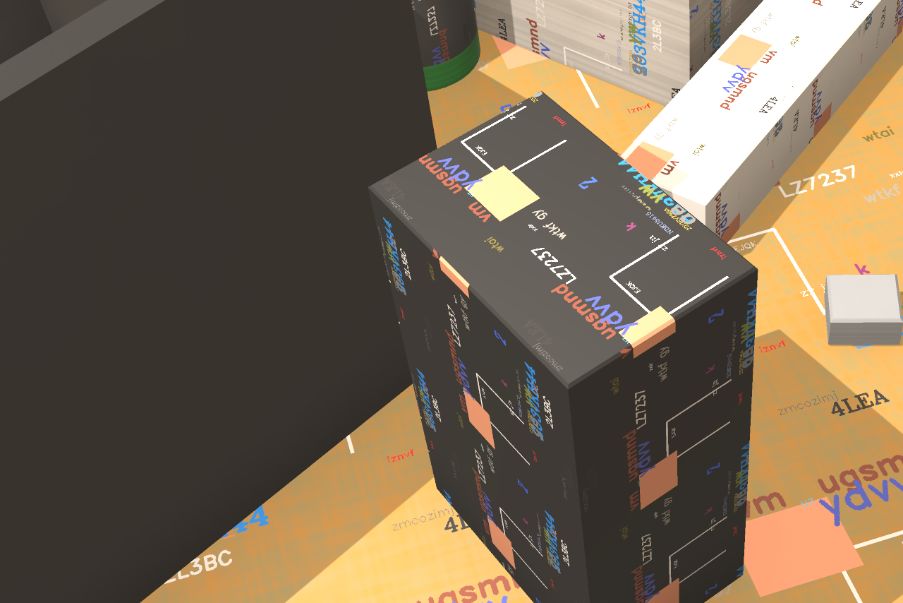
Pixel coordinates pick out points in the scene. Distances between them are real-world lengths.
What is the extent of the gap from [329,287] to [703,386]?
15.7 centimetres

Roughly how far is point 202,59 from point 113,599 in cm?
20.8

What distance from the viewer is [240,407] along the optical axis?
52.1 cm

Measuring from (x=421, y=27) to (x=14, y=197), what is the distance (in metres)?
0.31

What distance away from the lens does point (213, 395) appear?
508 millimetres

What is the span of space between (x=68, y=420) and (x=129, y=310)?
0.134ft

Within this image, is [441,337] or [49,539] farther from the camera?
[49,539]

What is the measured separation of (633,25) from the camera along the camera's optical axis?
2.157ft

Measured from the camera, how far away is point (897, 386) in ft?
1.84

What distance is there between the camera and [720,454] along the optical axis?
0.45 m

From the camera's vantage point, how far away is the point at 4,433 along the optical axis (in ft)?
1.47

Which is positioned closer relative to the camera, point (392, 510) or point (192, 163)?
point (192, 163)

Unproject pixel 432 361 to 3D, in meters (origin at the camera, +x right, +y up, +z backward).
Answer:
(-0.006, -0.019, -0.473)

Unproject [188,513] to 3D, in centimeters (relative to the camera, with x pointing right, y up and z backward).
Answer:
(-9.5, -7.6, -53.1)

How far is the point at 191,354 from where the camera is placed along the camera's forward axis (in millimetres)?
489

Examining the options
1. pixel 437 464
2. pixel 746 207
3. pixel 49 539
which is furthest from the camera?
pixel 746 207

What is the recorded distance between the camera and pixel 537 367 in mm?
390
